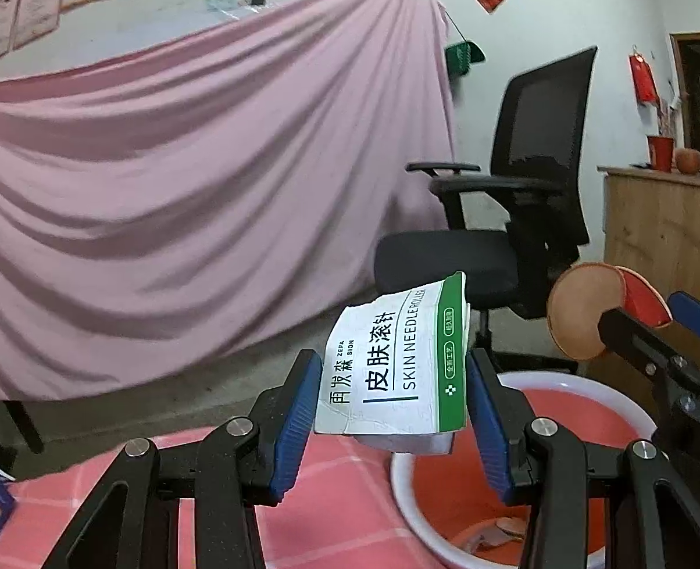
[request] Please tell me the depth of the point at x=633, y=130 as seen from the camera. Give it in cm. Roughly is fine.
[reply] 169 cm
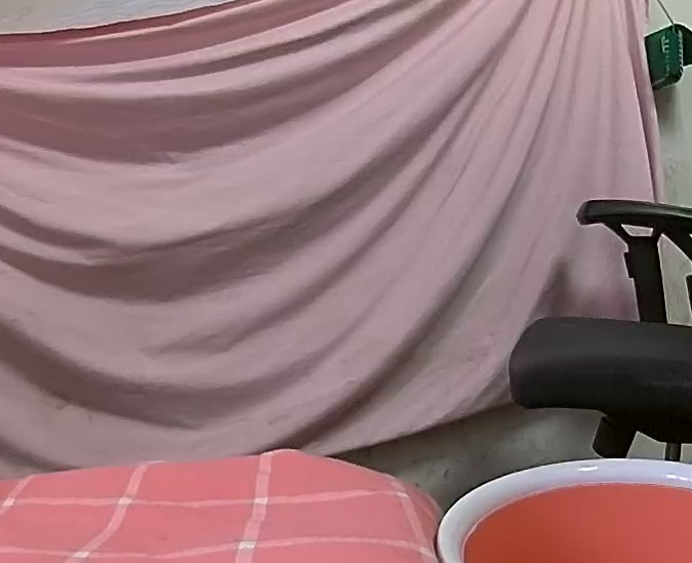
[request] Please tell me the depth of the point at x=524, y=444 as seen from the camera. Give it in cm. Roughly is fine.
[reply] 132 cm
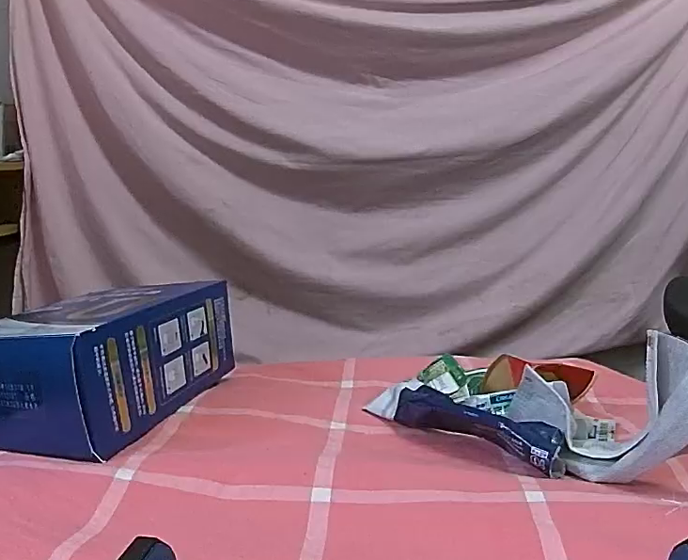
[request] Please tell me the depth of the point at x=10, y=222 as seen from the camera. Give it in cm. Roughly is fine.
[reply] 112 cm
